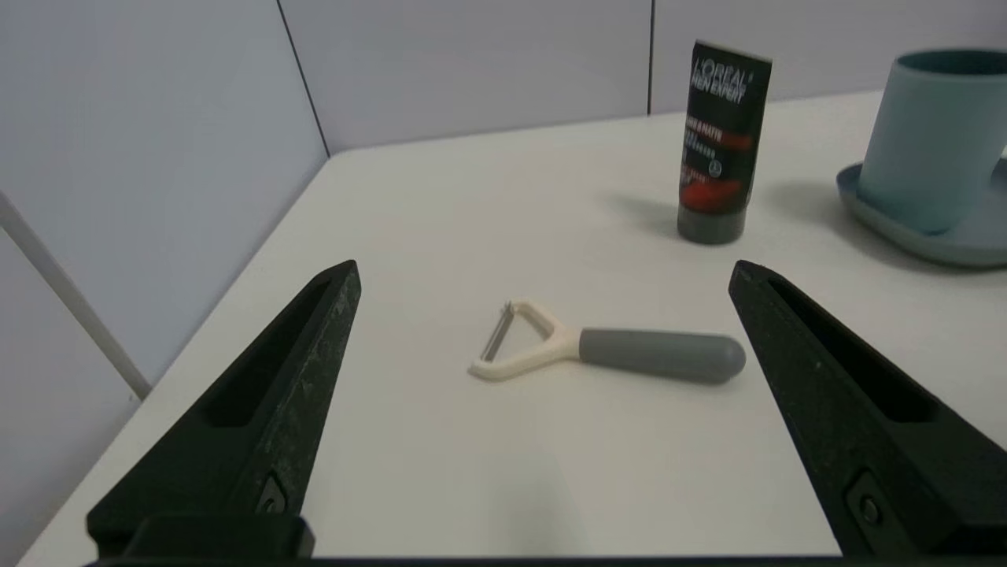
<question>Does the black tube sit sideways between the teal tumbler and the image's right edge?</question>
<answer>no</answer>
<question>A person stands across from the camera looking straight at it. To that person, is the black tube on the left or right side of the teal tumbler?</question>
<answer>right</answer>
